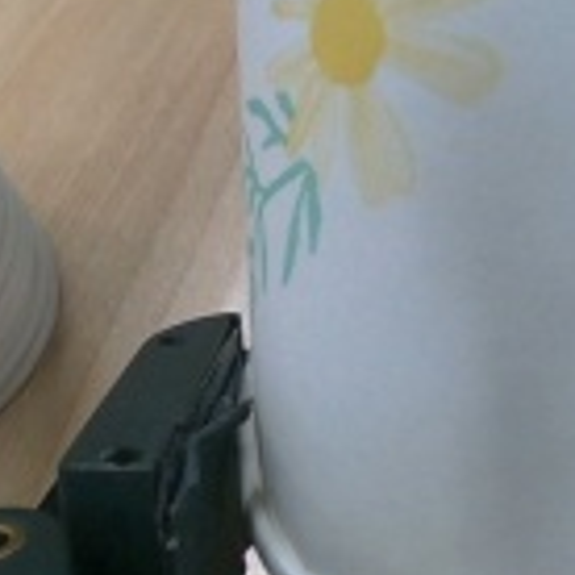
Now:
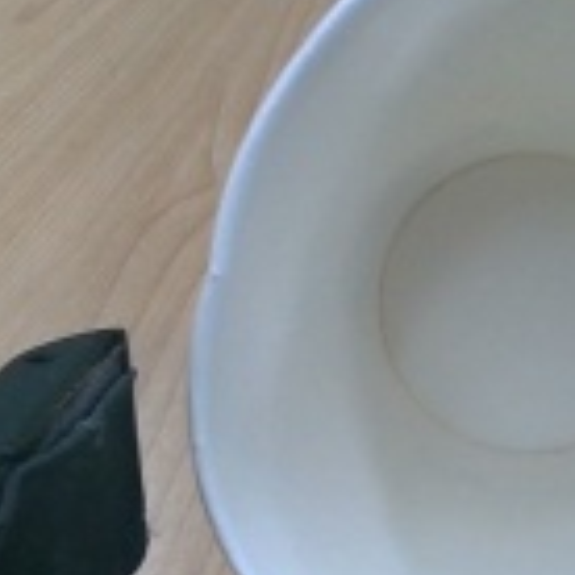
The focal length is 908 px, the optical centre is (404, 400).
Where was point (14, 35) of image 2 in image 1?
out of view
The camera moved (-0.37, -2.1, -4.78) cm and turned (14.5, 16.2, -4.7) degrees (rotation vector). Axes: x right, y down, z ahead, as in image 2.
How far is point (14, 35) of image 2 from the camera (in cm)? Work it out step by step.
Same point in image 1: out of view, so can't triangulate
Depth by eye ≈ 36.5 cm
